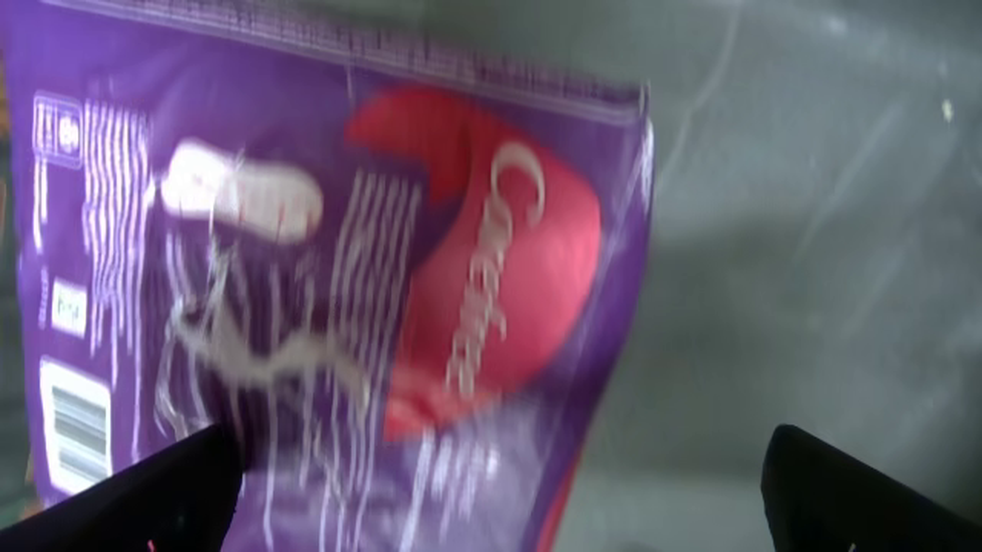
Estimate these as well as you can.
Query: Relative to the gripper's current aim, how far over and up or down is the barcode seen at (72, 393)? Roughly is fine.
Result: Left by 3 inches, then up by 0 inches.
